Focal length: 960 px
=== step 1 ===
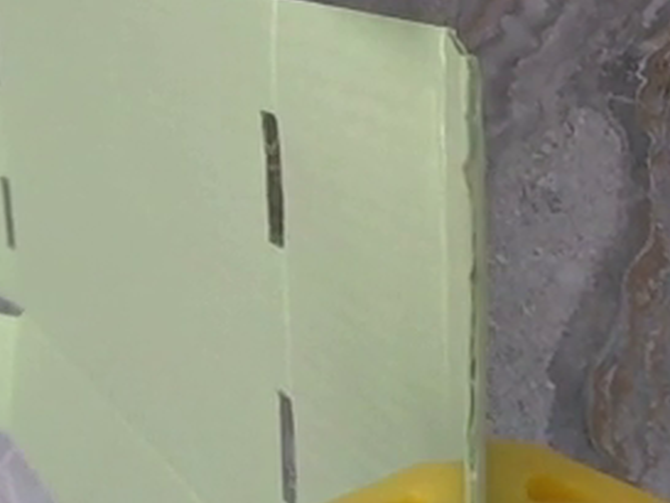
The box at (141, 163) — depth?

18.5 cm

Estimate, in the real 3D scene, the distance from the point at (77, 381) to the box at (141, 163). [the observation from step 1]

7.9 cm

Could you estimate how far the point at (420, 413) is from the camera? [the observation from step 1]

11.6 cm

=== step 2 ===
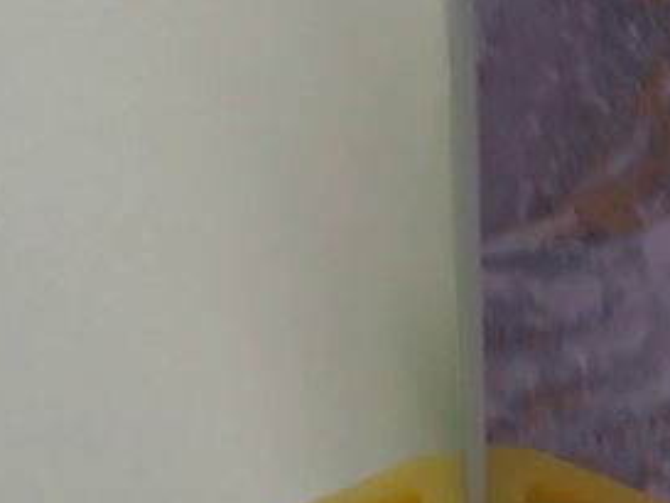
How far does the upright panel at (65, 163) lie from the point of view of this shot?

13.3 cm

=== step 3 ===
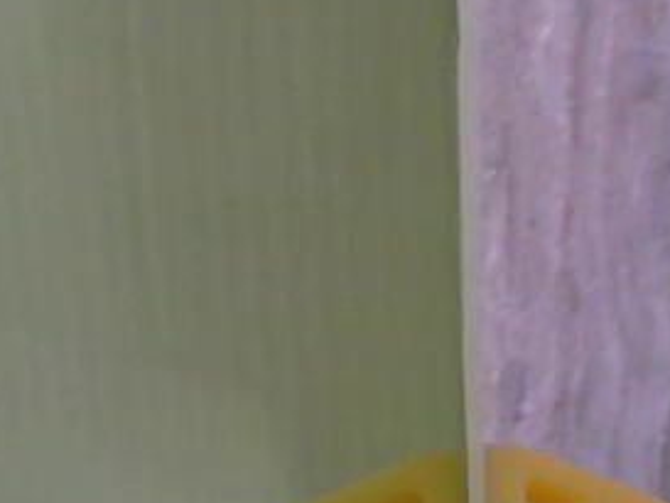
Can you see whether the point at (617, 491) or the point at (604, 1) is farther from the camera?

the point at (604, 1)

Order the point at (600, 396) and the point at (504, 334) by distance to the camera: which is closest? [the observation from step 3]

the point at (504, 334)

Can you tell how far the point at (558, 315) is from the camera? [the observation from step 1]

34.0 cm

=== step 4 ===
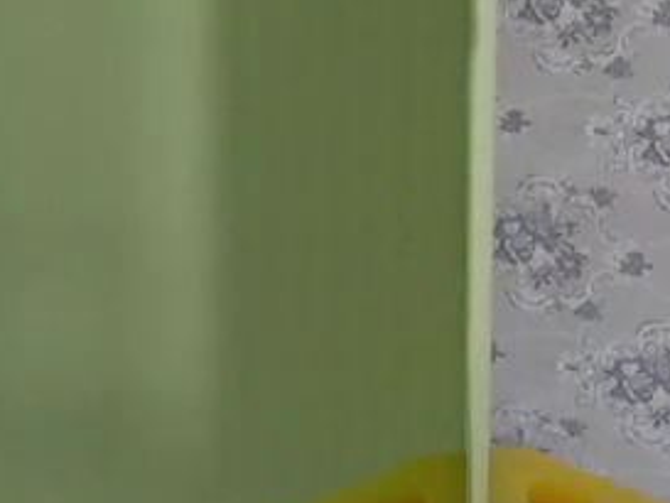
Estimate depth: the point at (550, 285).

45.5 cm

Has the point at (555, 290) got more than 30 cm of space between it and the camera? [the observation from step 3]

yes

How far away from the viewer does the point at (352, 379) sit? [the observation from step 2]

14.6 cm

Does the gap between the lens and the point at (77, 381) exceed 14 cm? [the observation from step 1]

yes

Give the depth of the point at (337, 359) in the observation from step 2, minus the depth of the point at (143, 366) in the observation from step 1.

-5.8 cm

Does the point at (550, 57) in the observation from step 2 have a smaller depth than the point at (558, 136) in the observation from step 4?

yes

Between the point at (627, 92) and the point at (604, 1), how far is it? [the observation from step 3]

5.2 cm

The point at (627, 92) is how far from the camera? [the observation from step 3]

39.6 cm

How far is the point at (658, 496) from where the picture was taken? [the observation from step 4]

45.9 cm

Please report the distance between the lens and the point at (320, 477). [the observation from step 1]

14.4 cm

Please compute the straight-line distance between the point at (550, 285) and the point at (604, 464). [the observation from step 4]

9.2 cm

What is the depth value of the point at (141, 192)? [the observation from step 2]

13.4 cm

